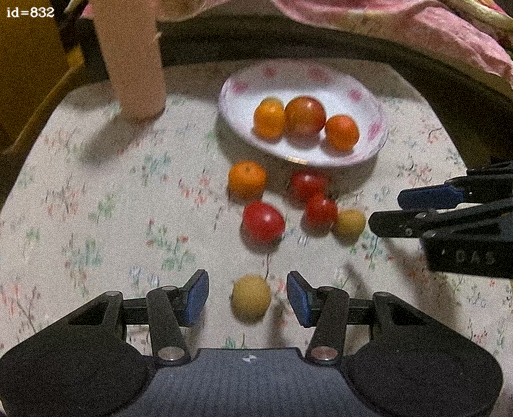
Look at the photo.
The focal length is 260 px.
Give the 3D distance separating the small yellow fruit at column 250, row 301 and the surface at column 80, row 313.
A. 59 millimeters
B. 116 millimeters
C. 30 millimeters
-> B. 116 millimeters
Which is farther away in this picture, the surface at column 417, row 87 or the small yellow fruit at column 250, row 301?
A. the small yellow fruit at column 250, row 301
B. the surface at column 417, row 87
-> B. the surface at column 417, row 87
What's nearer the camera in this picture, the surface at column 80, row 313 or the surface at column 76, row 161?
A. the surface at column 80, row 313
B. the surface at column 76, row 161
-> A. the surface at column 80, row 313
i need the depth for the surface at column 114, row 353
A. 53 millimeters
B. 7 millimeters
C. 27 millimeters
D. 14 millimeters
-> A. 53 millimeters
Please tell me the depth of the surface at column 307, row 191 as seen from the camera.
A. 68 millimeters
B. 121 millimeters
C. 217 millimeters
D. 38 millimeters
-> C. 217 millimeters
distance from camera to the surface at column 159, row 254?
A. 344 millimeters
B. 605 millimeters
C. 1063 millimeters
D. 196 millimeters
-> D. 196 millimeters
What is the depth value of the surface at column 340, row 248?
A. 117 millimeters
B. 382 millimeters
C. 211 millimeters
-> C. 211 millimeters
